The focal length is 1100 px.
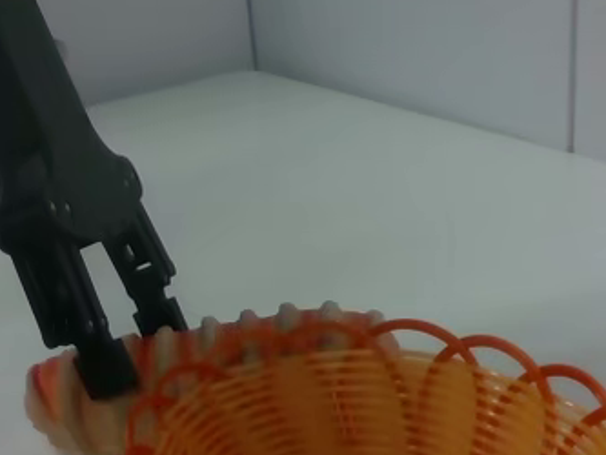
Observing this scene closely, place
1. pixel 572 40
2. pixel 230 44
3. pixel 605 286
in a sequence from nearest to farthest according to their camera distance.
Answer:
pixel 605 286, pixel 572 40, pixel 230 44

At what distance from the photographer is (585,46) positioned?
26.36 inches

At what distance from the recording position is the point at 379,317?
0.430 m

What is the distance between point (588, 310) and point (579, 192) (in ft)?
0.506

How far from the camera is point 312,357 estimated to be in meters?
0.397

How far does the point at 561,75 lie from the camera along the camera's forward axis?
693 mm

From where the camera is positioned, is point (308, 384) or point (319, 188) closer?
point (308, 384)

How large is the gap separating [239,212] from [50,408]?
280mm

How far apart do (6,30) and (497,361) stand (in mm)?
236

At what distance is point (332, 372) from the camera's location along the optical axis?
395 mm

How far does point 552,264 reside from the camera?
0.549 meters

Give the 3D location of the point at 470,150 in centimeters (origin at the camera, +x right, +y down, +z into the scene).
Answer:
(11.0, -5.1, 73.6)

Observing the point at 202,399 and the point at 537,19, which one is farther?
the point at 537,19

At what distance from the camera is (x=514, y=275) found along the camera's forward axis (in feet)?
1.779

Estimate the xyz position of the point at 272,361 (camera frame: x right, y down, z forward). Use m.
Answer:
(-0.011, 0.049, 0.400)

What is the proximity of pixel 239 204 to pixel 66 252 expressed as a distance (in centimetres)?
30.6

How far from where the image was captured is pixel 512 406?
359 mm

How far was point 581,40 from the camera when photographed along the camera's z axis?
26.44 inches

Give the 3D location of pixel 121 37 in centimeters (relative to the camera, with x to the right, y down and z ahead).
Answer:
(-16.0, -16.7, 97.6)

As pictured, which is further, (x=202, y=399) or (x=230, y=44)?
(x=230, y=44)

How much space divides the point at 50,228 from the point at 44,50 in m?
0.065

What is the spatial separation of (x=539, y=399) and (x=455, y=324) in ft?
0.483

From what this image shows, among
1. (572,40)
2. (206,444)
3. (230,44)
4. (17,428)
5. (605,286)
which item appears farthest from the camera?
(230,44)
